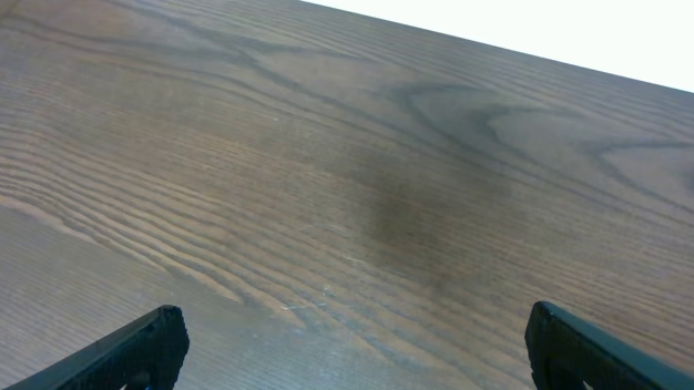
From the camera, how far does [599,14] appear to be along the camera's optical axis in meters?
0.335

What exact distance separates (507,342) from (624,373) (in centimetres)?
26.0

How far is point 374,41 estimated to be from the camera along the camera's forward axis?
0.418 m

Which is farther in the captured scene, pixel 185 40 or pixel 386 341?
pixel 185 40

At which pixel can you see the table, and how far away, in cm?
(356, 162), 36.0 cm

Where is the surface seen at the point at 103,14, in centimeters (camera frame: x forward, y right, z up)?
(45.6, -31.1, 23.0)

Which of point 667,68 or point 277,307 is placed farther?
point 667,68

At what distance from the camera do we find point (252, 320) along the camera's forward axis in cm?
30.7

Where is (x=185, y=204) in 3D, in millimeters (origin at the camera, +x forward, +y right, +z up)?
(351, -158, -9)

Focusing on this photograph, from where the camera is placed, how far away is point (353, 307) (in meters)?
0.308

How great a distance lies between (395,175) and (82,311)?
309 mm

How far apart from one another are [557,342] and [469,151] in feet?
0.978

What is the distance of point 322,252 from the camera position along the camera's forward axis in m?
0.327

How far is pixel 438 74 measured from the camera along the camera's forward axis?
396mm

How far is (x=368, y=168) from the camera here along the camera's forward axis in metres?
0.356

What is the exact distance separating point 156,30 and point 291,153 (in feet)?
0.823

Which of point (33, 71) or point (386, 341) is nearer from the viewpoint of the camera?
point (386, 341)

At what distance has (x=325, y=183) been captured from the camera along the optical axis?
35.3cm
